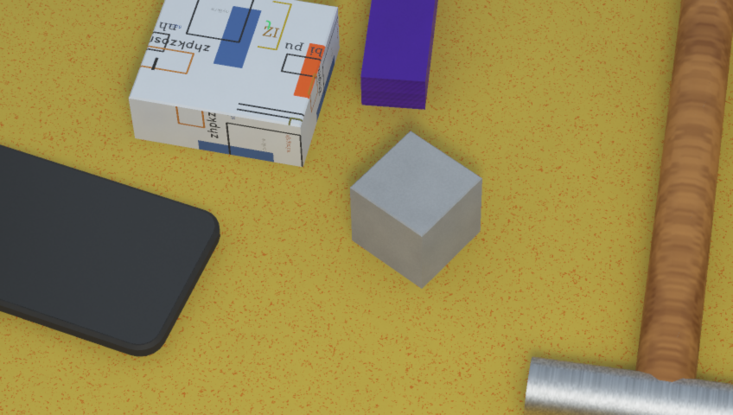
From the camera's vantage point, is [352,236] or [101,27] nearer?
[352,236]

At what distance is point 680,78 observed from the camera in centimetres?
102.4

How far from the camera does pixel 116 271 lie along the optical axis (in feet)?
3.229

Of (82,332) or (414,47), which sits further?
(414,47)

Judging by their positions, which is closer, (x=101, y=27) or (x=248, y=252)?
(x=248, y=252)

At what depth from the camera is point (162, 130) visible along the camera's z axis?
3.368ft

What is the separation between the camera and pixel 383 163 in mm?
976

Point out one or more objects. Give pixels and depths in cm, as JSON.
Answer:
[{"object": "cube", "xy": [416, 209], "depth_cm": 96.2}]

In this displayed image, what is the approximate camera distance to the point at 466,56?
1.062 metres

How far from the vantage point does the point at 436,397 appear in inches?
37.55

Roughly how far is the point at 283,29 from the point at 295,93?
38 millimetres

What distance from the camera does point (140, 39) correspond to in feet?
3.516

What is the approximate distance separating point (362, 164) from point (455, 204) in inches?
2.98

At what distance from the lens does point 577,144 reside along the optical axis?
103.0 cm

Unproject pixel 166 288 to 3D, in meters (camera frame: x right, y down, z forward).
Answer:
(-0.085, 0.035, 0.979)

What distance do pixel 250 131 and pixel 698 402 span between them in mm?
235

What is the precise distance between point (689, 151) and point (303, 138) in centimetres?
16.9

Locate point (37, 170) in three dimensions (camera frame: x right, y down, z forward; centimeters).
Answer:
(-14.6, -1.6, 101.7)
